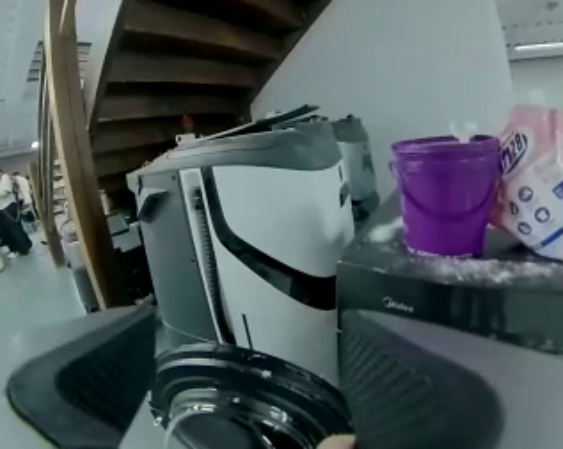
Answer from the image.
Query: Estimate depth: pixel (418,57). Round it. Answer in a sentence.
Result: Looking through the camera, pixel (418,57) is about 131 cm away.
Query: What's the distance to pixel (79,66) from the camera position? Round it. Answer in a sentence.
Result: Pixel (79,66) sits 101 cm from the camera.
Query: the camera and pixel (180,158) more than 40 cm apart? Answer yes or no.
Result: Yes
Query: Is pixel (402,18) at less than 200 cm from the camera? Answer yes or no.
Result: Yes
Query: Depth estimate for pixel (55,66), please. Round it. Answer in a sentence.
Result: Pixel (55,66) sits 92 cm from the camera.
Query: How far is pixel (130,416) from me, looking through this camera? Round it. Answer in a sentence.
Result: The distance between the lens and pixel (130,416) is 7 cm.
